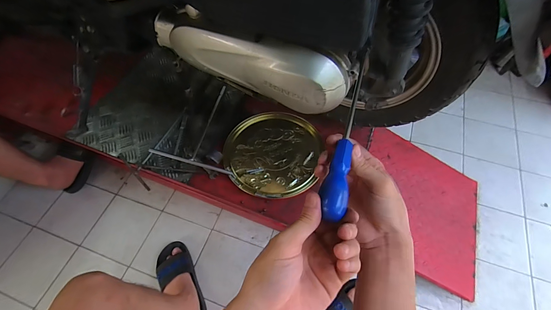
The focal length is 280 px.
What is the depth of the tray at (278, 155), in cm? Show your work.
Edges: (222, 151), (321, 151)
Real size ≈ 26.3 cm
Size in the image = 321 - 222 = 99 px
Depth = focal length · real size / size in the image = 280 · 26.3 / 99 = 74.4 cm
